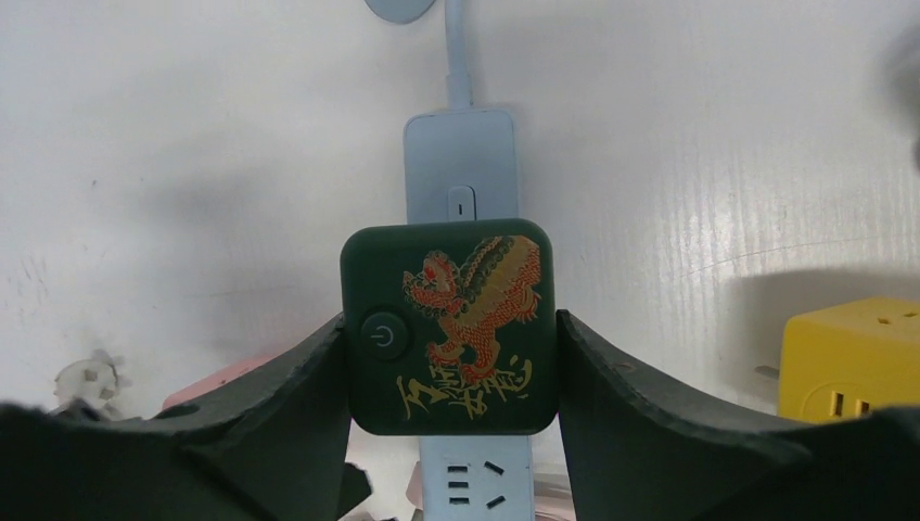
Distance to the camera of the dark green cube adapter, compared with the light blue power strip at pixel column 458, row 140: closer.
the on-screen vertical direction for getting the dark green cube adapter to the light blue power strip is up
